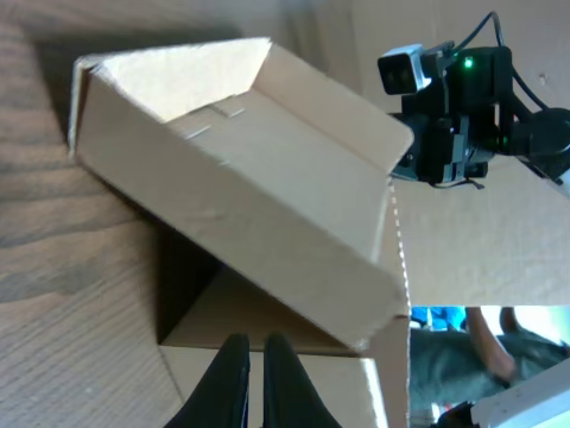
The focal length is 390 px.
The photo places pixel (97,295) at a depth of 158 mm.
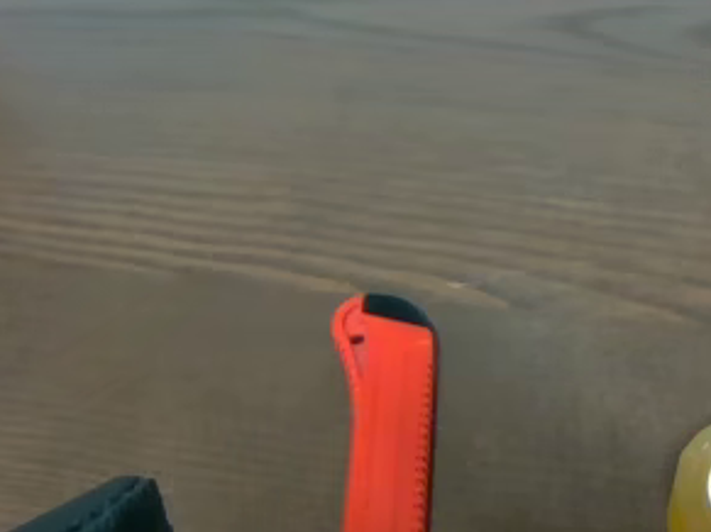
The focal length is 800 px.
The photo places pixel (199,203) at a depth of 387 mm.
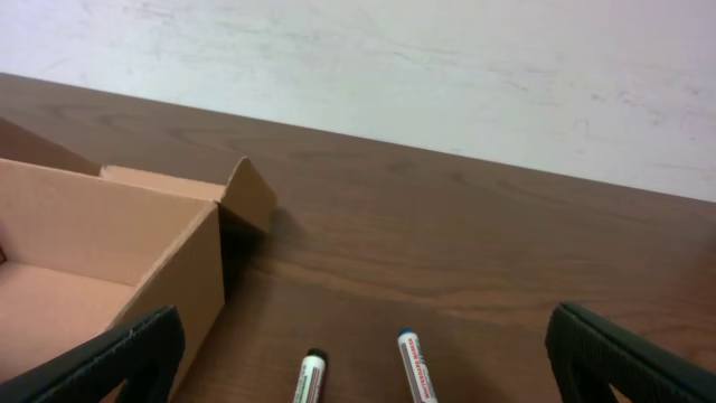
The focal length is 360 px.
The photo places pixel (499,18) at a depth of 476 mm.
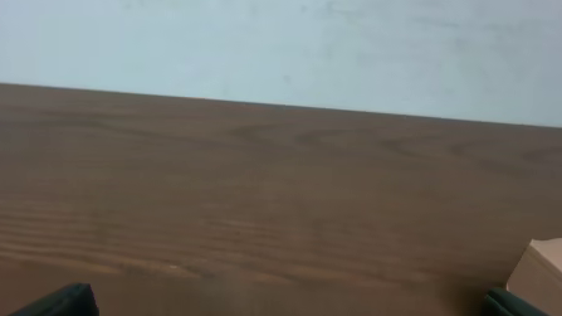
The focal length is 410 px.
The photo places pixel (392,241) at a depth of 372 mm.
